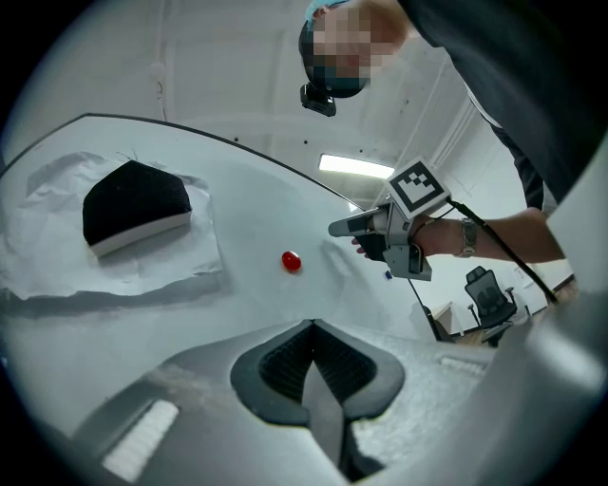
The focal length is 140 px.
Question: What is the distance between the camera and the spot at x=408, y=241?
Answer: Estimated at 16.8 centimeters.

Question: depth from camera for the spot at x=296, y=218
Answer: Estimated at 28.2 centimeters.

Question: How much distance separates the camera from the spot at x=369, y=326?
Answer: 21.2 centimeters, roughly.

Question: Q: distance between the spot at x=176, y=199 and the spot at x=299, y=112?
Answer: Close to 247.7 centimeters.

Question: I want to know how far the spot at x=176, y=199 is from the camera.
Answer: Its depth is about 11.4 centimeters.

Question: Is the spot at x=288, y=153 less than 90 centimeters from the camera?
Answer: No

